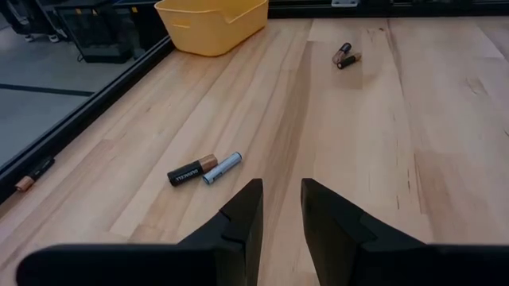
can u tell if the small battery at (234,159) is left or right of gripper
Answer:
Left
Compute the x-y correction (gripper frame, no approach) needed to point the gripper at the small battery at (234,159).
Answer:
1.3 in left; 1.8 in down
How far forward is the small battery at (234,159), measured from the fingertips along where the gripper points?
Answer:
Around 5.5 in
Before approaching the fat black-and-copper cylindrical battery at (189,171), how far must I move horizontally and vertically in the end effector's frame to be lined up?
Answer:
2.9 in left; 2.1 in down
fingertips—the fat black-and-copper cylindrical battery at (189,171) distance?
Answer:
Around 6.2 in
